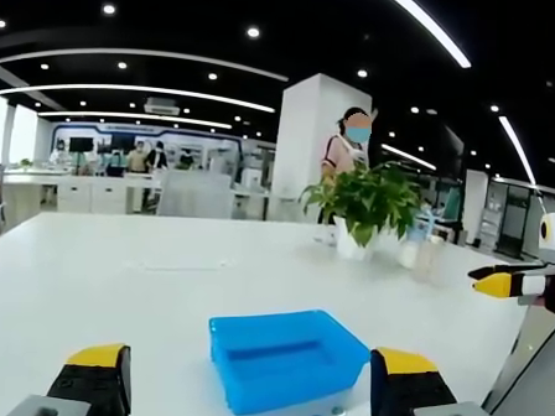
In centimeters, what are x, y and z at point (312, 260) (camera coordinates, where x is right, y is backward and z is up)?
(10.8, -77.2, -15.8)

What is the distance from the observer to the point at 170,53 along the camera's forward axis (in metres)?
2.914

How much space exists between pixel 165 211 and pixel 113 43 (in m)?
2.705

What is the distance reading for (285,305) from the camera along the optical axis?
464 mm

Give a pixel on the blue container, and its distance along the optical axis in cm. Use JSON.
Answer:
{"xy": [288, 358], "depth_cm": 30.5}

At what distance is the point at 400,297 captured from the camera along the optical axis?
55.7cm

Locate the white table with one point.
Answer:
[30, 297]

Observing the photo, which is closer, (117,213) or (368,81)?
(117,213)

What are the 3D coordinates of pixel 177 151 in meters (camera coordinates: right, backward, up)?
(-1.949, -4.822, 1.140)

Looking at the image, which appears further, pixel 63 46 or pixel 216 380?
pixel 63 46

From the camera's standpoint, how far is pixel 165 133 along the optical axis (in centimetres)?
471.0

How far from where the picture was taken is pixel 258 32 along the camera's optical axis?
2.509 meters

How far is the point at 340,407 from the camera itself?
222 mm

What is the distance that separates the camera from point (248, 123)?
16.768 feet

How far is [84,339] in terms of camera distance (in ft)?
0.783

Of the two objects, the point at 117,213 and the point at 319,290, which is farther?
the point at 117,213

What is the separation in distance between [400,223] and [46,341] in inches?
35.65

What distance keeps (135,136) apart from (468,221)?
714.9 centimetres

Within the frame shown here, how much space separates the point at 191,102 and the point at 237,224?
4.478 m
